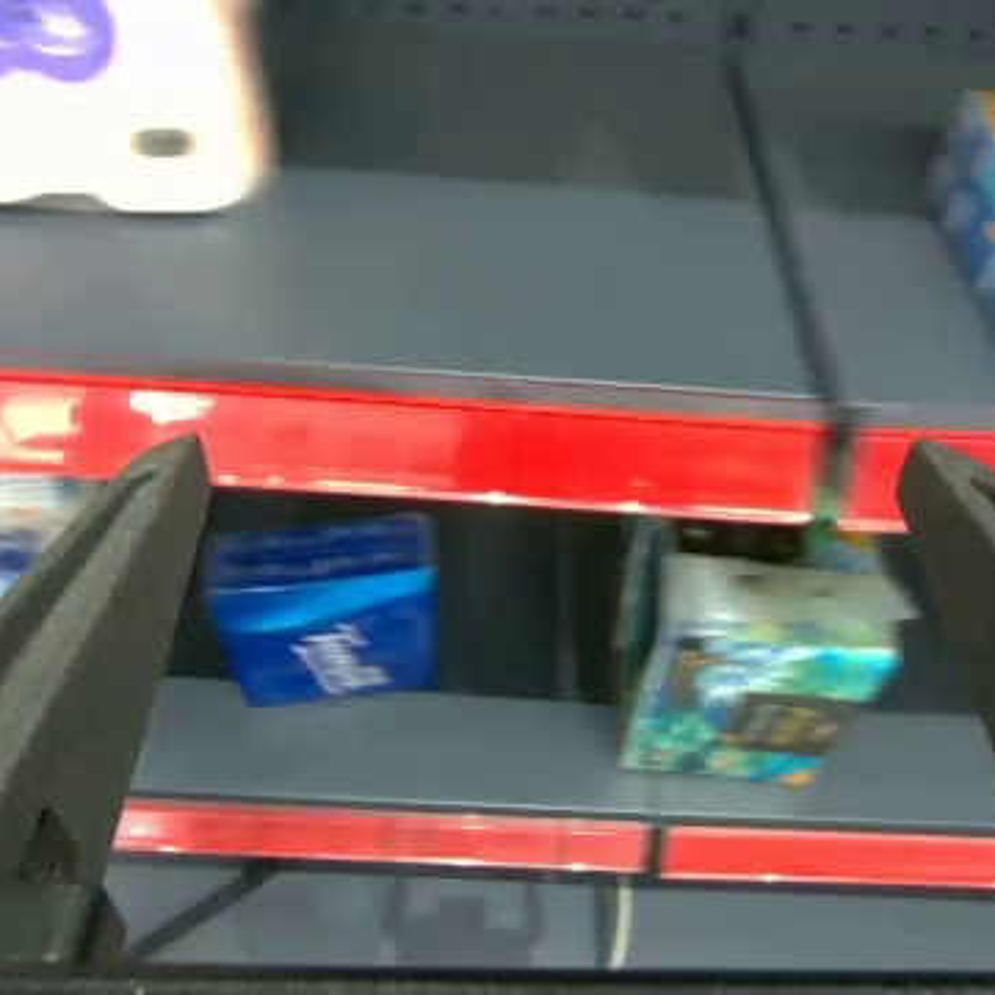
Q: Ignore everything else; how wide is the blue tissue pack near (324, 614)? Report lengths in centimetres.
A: roughly 15 cm
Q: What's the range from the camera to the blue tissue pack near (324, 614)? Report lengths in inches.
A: 25 in from the camera.
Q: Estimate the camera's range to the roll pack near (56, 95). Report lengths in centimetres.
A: Somewhere near 36 cm.
